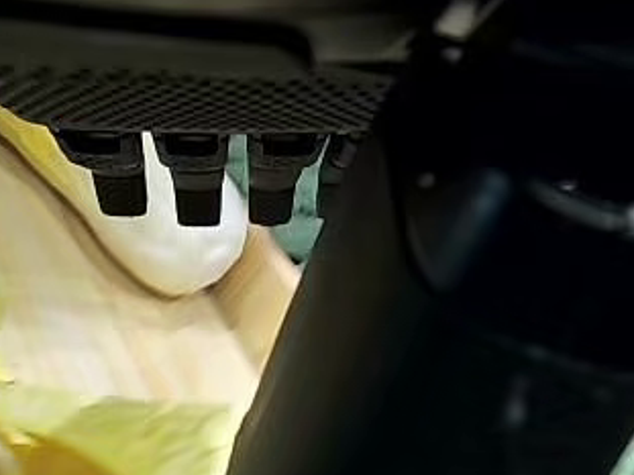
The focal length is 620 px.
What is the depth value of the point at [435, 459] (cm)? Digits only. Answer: 6.2
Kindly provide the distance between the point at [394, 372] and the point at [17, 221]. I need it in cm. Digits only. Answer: 30.7
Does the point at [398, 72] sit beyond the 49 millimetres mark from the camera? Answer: Yep
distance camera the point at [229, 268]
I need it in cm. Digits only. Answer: 34.3
